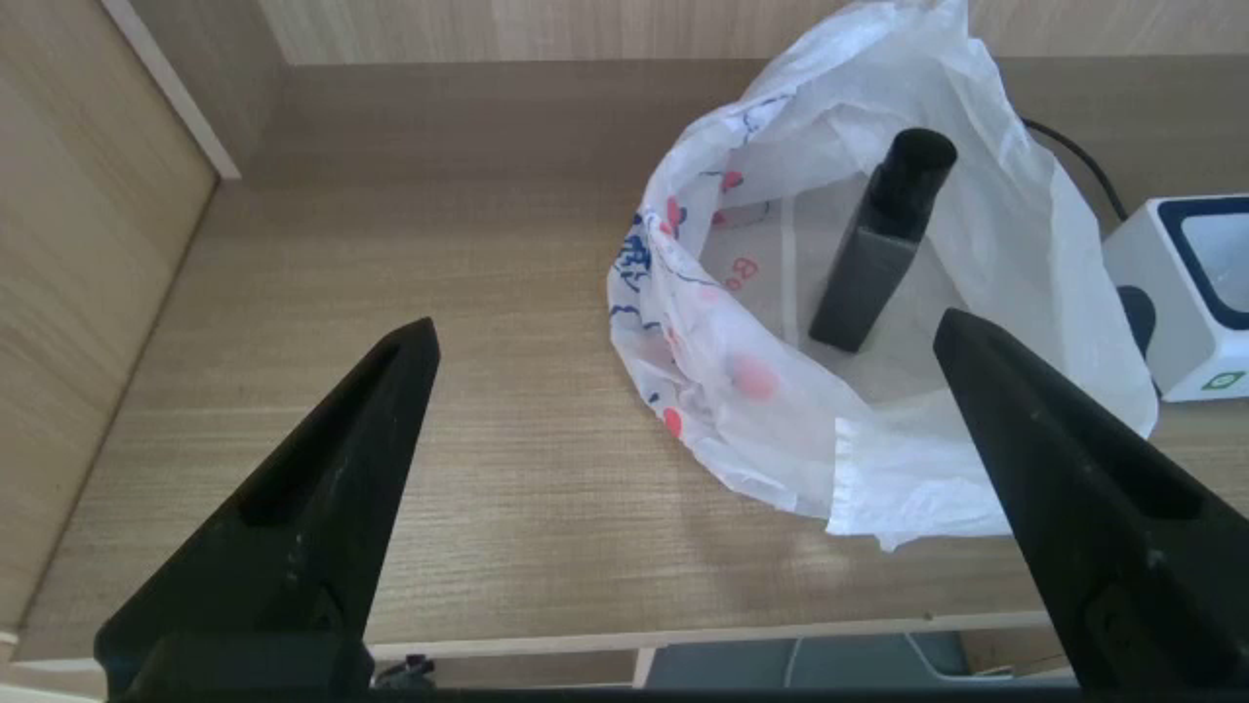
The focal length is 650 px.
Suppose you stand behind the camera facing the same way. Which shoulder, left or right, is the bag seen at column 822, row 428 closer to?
Right
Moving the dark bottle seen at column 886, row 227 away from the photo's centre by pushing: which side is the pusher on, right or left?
Left
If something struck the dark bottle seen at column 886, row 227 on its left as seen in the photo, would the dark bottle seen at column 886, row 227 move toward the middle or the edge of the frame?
The edge
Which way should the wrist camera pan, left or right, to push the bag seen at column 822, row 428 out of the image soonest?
Left
